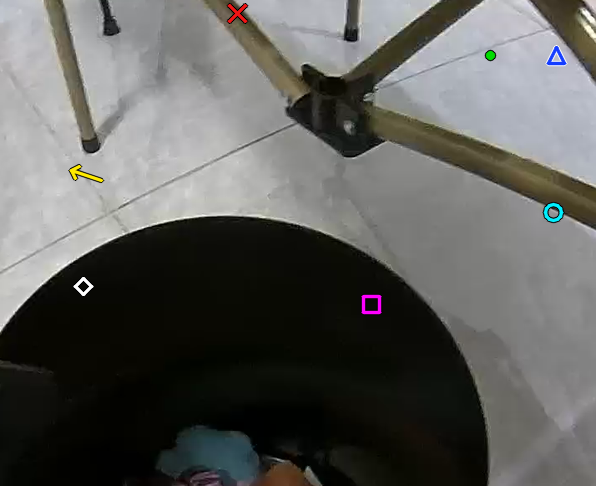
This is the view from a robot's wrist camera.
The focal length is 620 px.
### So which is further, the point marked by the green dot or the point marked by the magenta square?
point marked by the green dot

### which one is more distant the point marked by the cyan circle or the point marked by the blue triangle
point marked by the blue triangle

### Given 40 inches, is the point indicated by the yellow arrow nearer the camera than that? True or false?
true

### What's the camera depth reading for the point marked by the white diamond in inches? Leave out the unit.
11.2

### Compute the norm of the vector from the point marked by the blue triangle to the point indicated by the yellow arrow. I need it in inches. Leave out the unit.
30.6

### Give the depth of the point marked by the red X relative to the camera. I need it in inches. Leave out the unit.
12.5

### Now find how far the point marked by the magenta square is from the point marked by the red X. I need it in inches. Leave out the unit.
6.6

